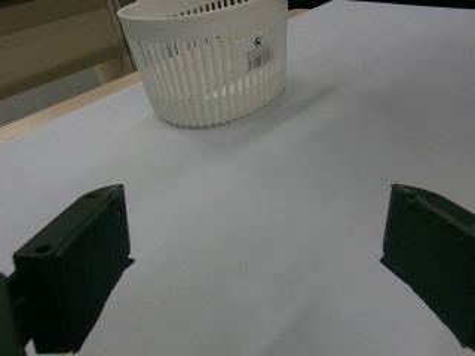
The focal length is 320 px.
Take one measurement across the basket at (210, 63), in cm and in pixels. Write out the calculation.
Actual span ≈ 14.5 cm
Edge pixels: (135, 63), (285, 63)
Span in pixels = 285 - 135 = 150 px
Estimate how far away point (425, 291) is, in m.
0.08
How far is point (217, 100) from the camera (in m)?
0.30
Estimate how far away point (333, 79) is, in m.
0.38
